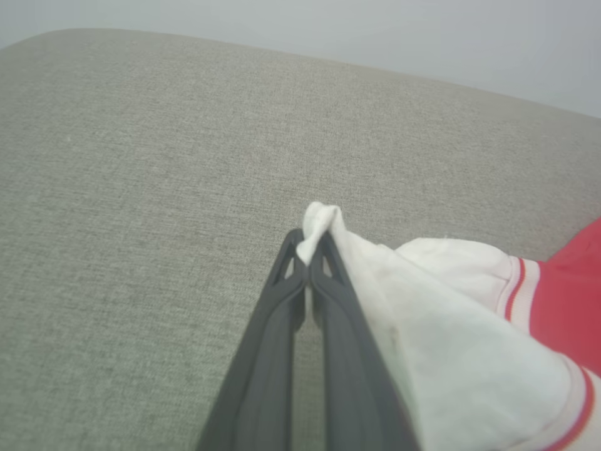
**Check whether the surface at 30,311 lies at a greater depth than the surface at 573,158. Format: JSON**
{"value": false}

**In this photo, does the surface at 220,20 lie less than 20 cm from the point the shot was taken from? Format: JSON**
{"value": false}

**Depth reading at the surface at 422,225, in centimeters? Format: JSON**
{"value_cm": 19}

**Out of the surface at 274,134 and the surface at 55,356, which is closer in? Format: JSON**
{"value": "surface at 55,356"}

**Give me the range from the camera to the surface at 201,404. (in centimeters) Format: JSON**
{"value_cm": 13}

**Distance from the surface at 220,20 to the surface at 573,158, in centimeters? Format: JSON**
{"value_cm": 55}

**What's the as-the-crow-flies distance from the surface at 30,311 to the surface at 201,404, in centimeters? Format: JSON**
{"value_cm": 9}

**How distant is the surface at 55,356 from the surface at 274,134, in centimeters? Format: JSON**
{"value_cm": 18}

